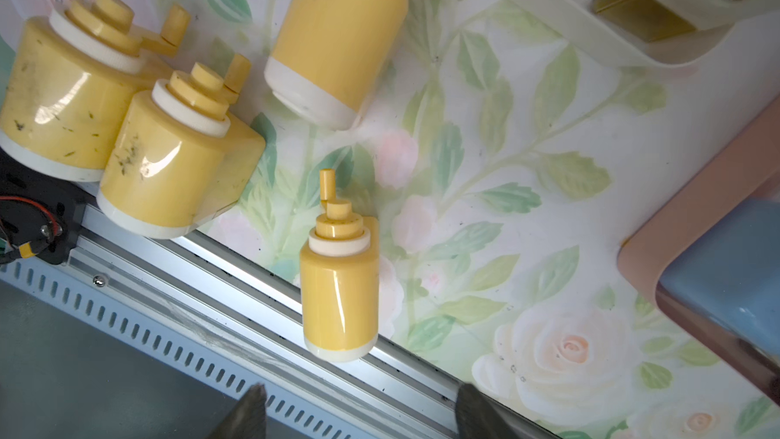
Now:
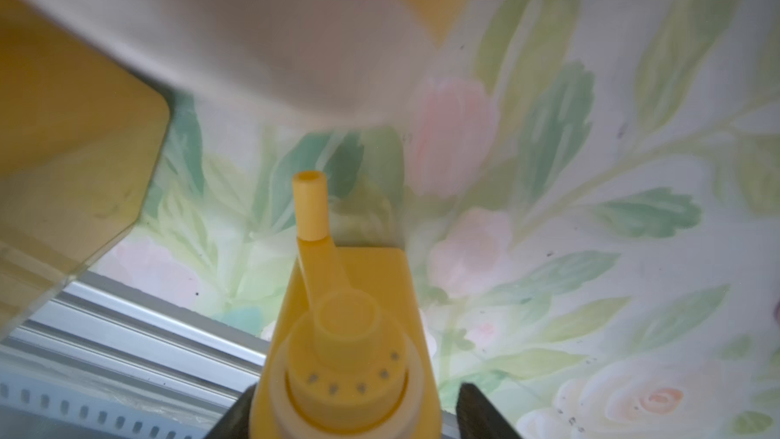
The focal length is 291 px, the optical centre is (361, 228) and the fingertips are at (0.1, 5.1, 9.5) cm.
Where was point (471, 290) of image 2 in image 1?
[419, 248]
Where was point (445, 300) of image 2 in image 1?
[405, 255]
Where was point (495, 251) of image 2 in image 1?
[429, 221]
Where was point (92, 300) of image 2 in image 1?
[196, 252]
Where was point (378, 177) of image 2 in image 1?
[361, 177]
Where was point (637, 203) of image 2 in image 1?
[501, 191]
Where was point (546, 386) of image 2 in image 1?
[485, 331]
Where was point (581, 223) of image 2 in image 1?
[473, 203]
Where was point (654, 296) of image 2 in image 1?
[534, 254]
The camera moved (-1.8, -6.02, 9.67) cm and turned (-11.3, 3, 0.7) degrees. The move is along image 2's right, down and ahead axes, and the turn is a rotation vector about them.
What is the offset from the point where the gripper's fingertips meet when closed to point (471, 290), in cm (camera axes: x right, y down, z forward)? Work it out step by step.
Match in image 1: (419, 248)
Lens distortion: small
Without the rotation = (419, 248) rotated by (11.3, -3, -0.7) degrees = (403, 190)
Shift in y = 190 - 290 = -100 px
Pixels from centre = 190 - 228 = -38 px
Depth = (focal length × move down - pixels from centre × move ahead) / shift = (291 × (-6.02) - (-38) × 9.67) / (-100) = (-1751.82 - (-367.46)) / (-100) = -1384.36 / (-100) = 13.8 cm
Right of the camera ≈ 5.2 cm
Down from the camera ≈ 2.7 cm
Offset = (right, down, depth) - fingertips = (5.2, 2.7, 13.8) - (0.1, 5.1, 9.5) = (5.1, -2.4, 4.3) cm
Between the fingers? no
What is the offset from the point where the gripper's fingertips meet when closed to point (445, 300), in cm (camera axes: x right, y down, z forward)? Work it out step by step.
Match in image 1: (405, 255)
Lens distortion: small
Without the rotation = (405, 255) rotated by (11.3, -3, -0.7) degrees = (389, 197)
Shift in y = 197 - 300 = -103 px
Pixels from centre = 197 - 228 = -31 px
Depth = (focal length × move down - pixels from centre × move ahead) / shift = (291 × (-6.02) - (-31) × 9.67) / (-103) = (-1751.82 - (-299.77)) / (-103) = -1452.05 / (-103) = 14.1 cm
Right of the camera ≈ 4.1 cm
Down from the camera ≈ 3.2 cm
Offset = (right, down, depth) - fingertips = (4.1, 3.2, 14.1) - (0.1, 5.1, 9.5) = (4.0, -1.9, 4.6) cm
Between the fingers? no
